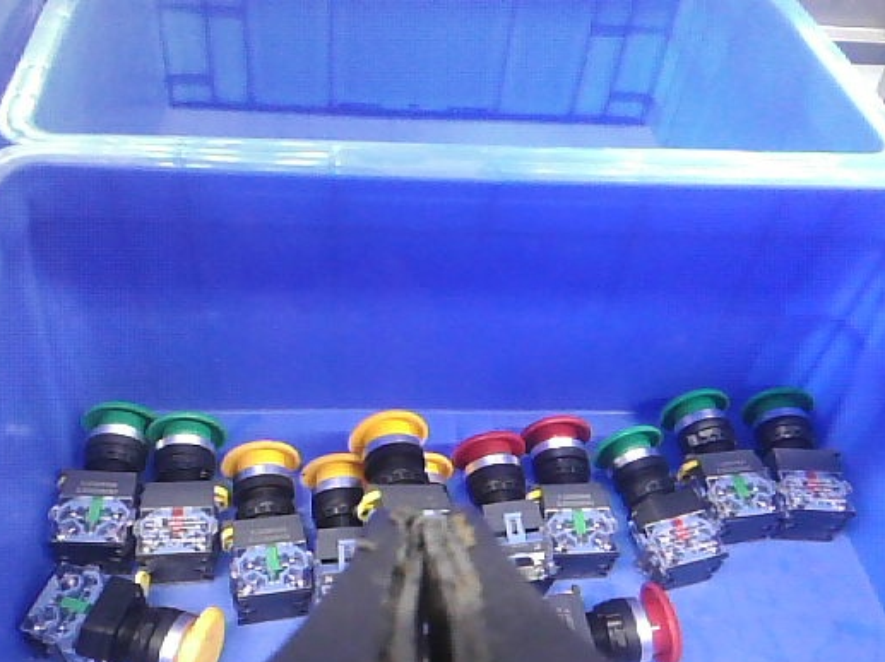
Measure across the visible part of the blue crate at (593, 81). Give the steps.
True span ≈ 42.5 cm
Edges: (11, 86), (863, 86)
Span in pixels = 863 - 11 = 852 px
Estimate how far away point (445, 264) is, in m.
0.393
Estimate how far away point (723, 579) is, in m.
0.420
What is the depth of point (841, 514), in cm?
42.0
